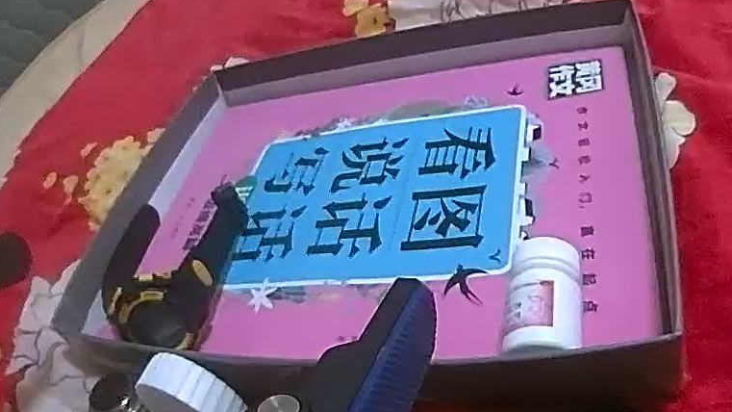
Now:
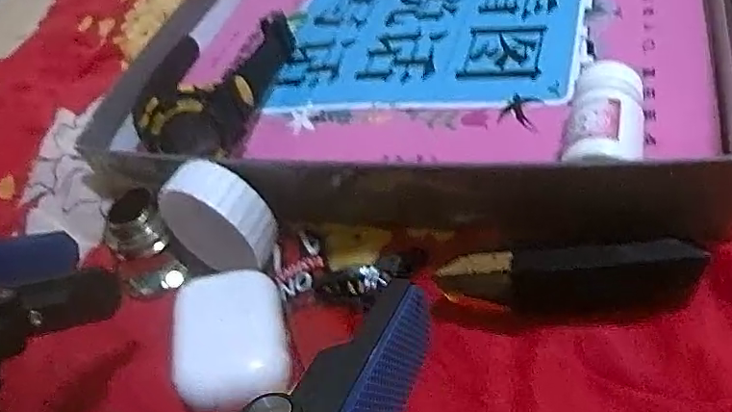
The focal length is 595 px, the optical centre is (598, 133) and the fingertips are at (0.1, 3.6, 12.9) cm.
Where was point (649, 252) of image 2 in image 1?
out of view
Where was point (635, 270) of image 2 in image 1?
out of view
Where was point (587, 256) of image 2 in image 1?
out of view
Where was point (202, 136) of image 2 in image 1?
[167, 322]
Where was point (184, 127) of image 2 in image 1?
[149, 315]
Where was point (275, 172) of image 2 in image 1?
[239, 364]
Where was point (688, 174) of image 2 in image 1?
[623, 357]
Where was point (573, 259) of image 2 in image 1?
out of view
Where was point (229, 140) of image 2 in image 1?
[193, 323]
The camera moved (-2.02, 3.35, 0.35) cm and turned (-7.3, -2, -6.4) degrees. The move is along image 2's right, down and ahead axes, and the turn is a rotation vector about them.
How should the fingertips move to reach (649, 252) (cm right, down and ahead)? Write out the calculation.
Same point in image 1: out of view, so can't triangulate
Depth ~ 17.8 cm
Right of the camera = (x - centre x) * depth / focal length = (649 - 598) * 17.8 / 595 = 1.5 cm
Down from the camera = (y - centre y) * depth / focal length = (252 - 133) * 17.8 / 595 = 3.6 cm
From the fingertips = (right, down, depth) - fingertips = (1.5, 3.6, 17.8) - (0.1, 3.6, 12.9) = (1.4, 0.0, 4.9) cm
Is that point where the fingertips would close? no
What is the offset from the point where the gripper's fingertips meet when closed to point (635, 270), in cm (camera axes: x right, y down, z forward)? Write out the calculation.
Same point in image 1: out of view, so can't triangulate
Depth ~ 17.6 cm
Right of the camera = (x - centre x) * depth / focal length = (635 - 598) * 17.6 / 595 = 1.1 cm
Down from the camera = (y - centre y) * depth / focal length = (270 - 133) * 17.6 / 595 = 4.1 cm
From the fingertips = (right, down, depth) - fingertips = (1.1, 4.1, 17.6) - (0.1, 3.6, 12.9) = (1.0, 0.5, 4.7) cm
Is that point where the fingertips would close? no
